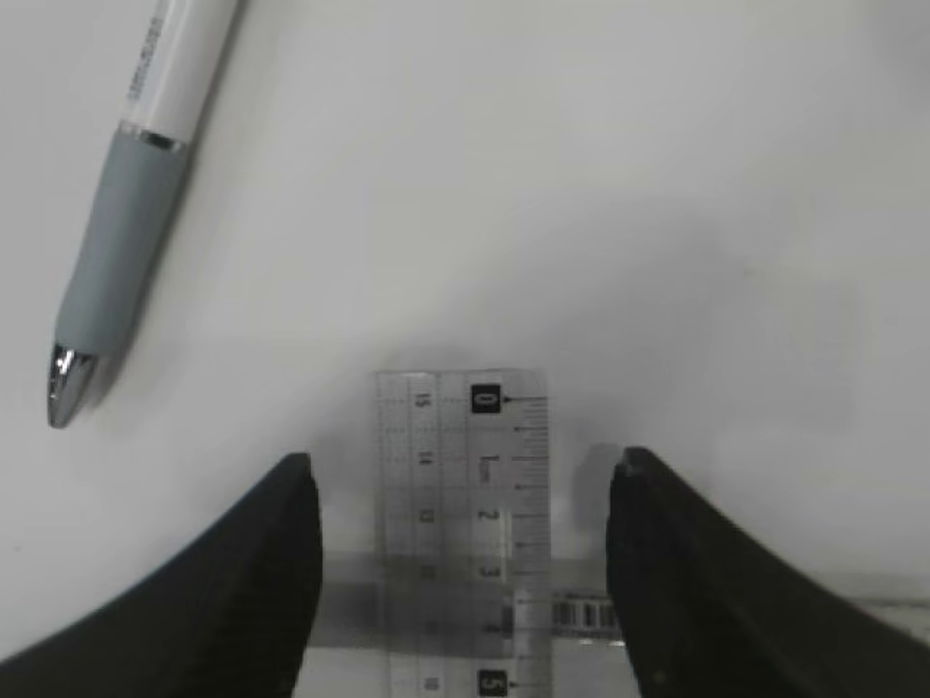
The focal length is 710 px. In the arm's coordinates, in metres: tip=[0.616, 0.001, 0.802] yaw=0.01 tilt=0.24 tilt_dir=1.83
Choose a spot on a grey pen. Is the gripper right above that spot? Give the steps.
Grey pen: at (140, 188)
Spot straight below the gripper: (461, 466)
Offset right in the image ≈ -0.055 m
Offset up in the image ≈ 0.048 m
Image right, in the arm's axes = (cos(yaw), sin(yaw)) = (cos(0.01), sin(0.01)) = (1.000, 0.010)
Image up, in the arm's axes = (-sin(yaw), cos(yaw)) = (-0.010, 1.000)
Move = offset right × image right + offset up × image up = -0.055 × (1.000, 0.010) + 0.048 × (-0.010, 1.000) = (-0.055, 0.047) m
New position = tip + move = (0.616, 0.001) + (-0.055, 0.047) = (0.561, 0.048) m
Distance to move = √((-0.055)² + 0.047²) = 0.072 m
Lined up (within 0.02 m)? 0.072 ≥ 0.02, so no
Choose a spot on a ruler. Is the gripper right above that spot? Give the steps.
Ruler: at (462, 436)
Spot straight below the gripper: (461, 466)
Offset right in the image ≈ 0.000 m
Offset up in the image ≈ 0.005 m
Image right, in the arm's axes = (cos(yaw), sin(yaw)) = (cos(0.01), sin(0.01)) = (1.000, 0.010)
Image up, in the arm's axes = (-sin(yaw), cos(yaw)) = (-0.010, 1.000)
Move = offset right × image right + offset up × image up = 0.000 × (1.000, 0.010) + 0.005 × (-0.010, 1.000) = (0.000, 0.005) m
New position = tip + move = (0.616, 0.001) + (0.000, 0.005) = (0.616, 0.006) m
Distance to move = √(0.000² + 0.005²) = 0.005 m
Lined up (within 0.02 m)? 0.005 < 0.02, so yes
